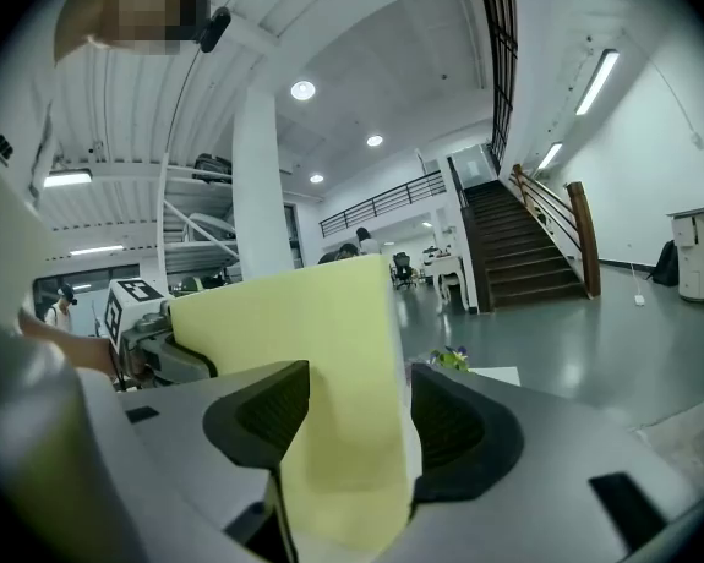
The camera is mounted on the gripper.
Depth ordering question: the spot at x=213, y=180 in front of the spot at x=447, y=354 relative to the camera?
Answer:
no
Is the spot at x=463, y=224 in front of the spot at x=315, y=198, as seen from the camera?
Answer:
yes
Of the two, the spot at x=323, y=156 and the spot at x=509, y=287, which one is farther back?
Answer:
spot at x=323, y=156
From this vantage point, how far off is the spot at x=396, y=238 (meters)? Roughly is fine. Just the number.
Answer:
6.8
